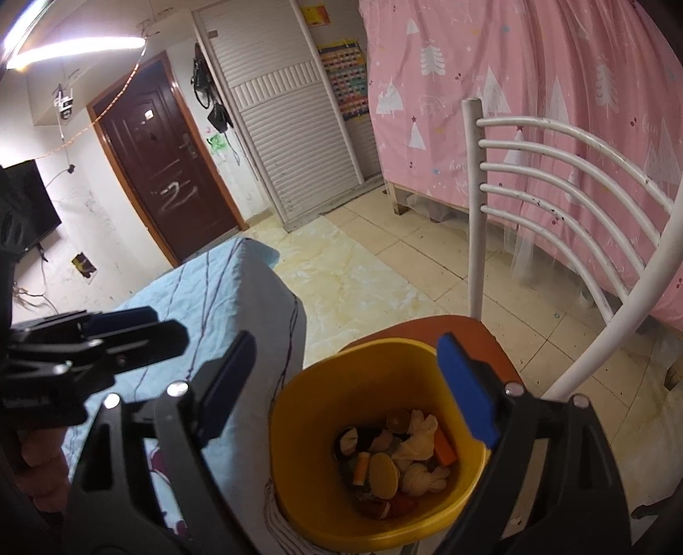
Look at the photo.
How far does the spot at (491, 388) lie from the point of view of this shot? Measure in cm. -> It's 7.1 cm away.
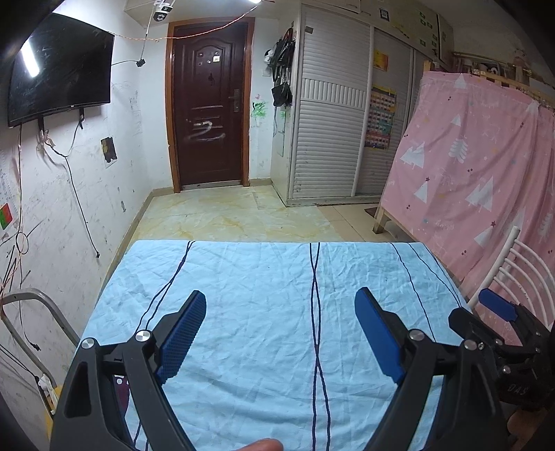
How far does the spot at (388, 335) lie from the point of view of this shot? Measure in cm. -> It's 7.2 cm away.
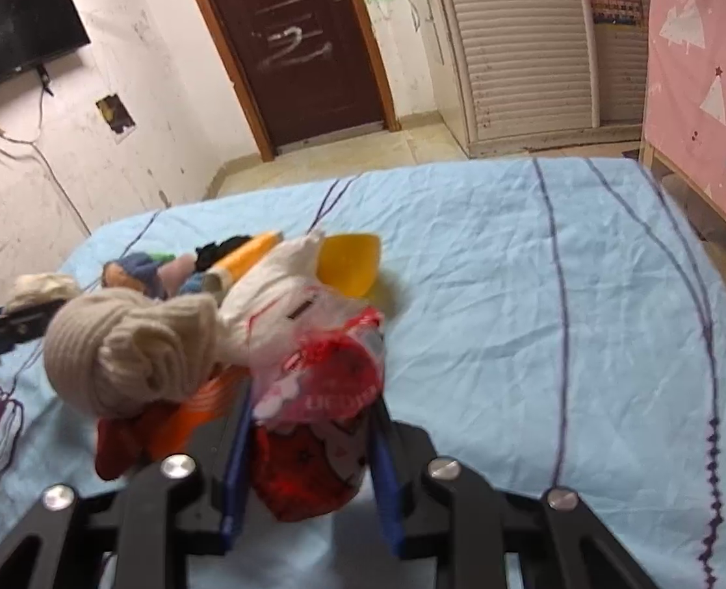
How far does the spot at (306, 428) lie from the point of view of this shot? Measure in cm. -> It's 9.4 cm away.
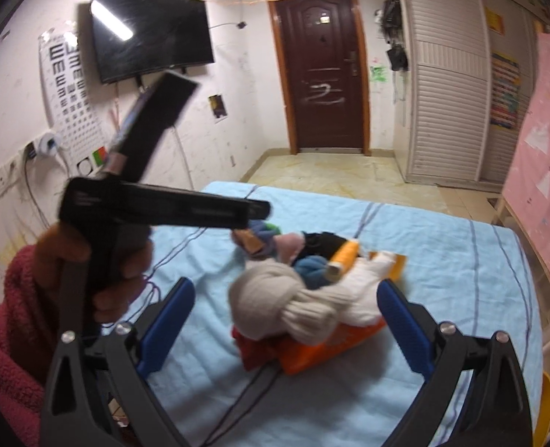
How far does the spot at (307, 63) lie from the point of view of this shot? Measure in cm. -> It's 188.3 cm away.
